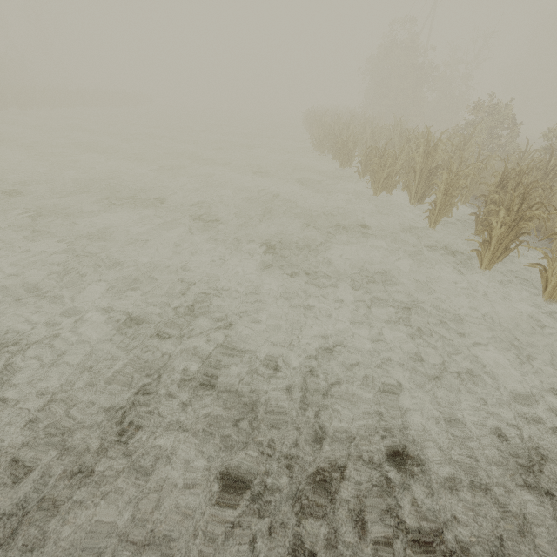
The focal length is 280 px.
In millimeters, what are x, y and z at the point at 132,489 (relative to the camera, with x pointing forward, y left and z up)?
(2049, 1072, -1553)

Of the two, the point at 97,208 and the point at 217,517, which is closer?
the point at 217,517

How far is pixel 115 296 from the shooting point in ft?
12.9

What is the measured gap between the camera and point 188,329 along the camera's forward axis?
3475 millimetres

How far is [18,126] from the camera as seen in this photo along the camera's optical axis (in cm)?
1845

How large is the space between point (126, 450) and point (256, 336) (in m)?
1.66

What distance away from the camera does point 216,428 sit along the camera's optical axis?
2461 mm

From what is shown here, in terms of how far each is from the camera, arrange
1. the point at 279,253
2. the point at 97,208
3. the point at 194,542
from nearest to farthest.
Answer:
the point at 194,542 → the point at 279,253 → the point at 97,208

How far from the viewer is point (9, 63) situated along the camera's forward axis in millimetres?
31828

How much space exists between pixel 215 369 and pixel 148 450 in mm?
917

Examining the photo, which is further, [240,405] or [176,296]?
[176,296]

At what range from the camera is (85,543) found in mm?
1793

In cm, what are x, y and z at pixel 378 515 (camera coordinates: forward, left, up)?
(201, -72, -171)

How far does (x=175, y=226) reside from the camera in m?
6.11

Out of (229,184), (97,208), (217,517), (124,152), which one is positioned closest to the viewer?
(217,517)

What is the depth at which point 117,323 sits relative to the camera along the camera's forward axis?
3486 mm

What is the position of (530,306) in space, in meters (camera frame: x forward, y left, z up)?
(4.30, -3.89, -0.44)

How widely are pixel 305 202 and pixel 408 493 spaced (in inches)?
279

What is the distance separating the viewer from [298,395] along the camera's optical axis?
2787 millimetres

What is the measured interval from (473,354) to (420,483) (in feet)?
6.13

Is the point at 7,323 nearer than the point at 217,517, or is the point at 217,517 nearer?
the point at 217,517

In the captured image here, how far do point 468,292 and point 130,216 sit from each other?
701 cm
